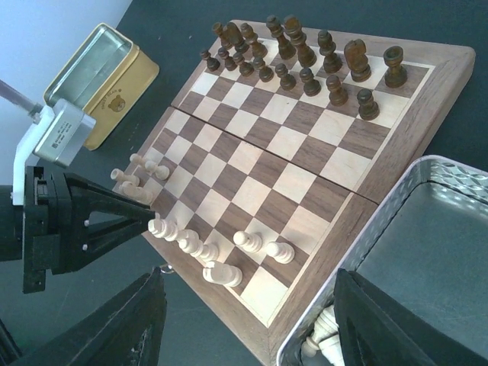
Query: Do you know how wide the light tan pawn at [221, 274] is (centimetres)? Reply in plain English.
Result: The light tan pawn at [221, 274] measures 1.5 centimetres across.
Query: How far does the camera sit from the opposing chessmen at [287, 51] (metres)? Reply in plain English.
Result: The depth of the opposing chessmen at [287, 51] is 0.310 metres.
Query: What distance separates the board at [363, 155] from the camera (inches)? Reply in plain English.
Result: Along the camera's viewing axis, the board at [363, 155] is 9.2 inches out.
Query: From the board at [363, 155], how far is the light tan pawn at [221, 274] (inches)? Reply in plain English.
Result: Taking depth into account, the board at [363, 155] and the light tan pawn at [221, 274] are 5.7 inches apart.
